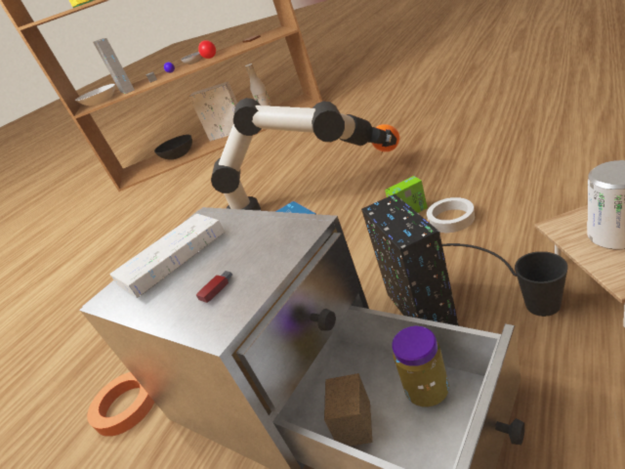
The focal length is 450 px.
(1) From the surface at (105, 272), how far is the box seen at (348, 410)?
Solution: 94.8cm
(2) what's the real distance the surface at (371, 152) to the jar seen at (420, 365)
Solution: 91.0cm
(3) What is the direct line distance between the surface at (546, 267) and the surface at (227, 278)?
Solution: 48.9cm
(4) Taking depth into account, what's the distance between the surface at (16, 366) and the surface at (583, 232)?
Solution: 117.5cm
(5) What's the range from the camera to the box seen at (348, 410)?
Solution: 57.1cm
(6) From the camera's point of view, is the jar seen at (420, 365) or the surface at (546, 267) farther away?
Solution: the surface at (546, 267)
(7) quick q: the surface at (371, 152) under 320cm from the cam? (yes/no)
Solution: yes
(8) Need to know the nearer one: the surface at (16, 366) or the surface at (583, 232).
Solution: the surface at (583, 232)
